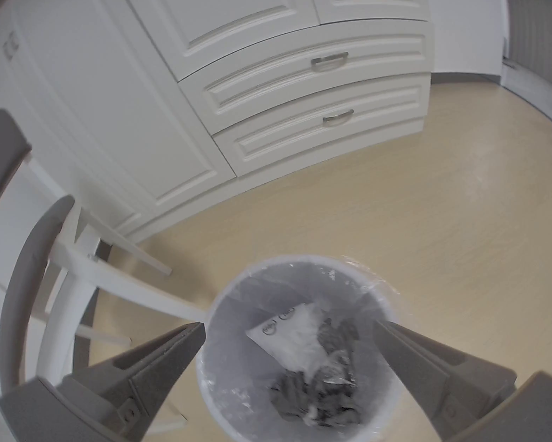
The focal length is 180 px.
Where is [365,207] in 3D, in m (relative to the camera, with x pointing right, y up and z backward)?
(0.262, 0.042, -0.500)

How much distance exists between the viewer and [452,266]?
31.3 centimetres

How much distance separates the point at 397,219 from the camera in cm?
43.9

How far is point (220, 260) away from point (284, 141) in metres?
0.446

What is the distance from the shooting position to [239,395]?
0.156 metres

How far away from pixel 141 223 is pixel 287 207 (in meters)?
0.665

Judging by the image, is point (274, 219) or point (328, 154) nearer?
point (274, 219)

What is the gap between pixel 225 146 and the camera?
0.566 metres

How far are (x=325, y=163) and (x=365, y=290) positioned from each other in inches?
23.43

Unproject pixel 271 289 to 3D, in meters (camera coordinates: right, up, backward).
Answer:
(-0.006, -0.089, -0.228)

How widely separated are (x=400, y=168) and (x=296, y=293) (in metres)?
0.577

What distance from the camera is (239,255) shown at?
55.6 cm

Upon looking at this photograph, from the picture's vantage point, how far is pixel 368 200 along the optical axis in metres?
0.510

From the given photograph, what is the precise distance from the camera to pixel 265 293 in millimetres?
229

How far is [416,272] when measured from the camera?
34.5 centimetres

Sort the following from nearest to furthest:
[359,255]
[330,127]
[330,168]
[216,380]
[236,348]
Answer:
1. [216,380]
2. [236,348]
3. [359,255]
4. [330,127]
5. [330,168]

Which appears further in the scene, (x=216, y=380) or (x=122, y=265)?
(x=122, y=265)

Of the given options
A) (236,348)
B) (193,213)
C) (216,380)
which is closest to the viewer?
(216,380)

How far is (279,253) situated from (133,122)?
1.942ft

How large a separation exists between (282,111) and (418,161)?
1.630ft

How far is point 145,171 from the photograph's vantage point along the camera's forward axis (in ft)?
1.835

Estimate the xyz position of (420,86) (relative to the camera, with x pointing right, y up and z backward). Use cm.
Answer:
(50.4, 49.4, -45.1)

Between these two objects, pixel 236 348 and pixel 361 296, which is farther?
pixel 236 348
